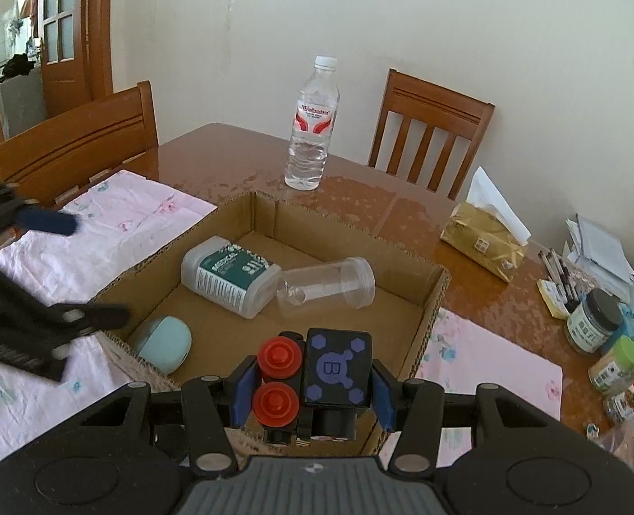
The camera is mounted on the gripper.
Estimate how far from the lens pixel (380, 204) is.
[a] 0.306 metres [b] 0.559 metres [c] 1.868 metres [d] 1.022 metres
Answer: b
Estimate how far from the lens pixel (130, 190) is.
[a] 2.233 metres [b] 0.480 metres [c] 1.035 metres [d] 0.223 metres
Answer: b
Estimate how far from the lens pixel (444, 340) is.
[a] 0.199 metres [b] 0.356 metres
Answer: b
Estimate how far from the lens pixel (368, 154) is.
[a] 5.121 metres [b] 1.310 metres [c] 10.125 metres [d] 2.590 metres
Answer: b
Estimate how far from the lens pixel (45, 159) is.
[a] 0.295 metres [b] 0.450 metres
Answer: b
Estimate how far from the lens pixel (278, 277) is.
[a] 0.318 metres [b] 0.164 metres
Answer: a
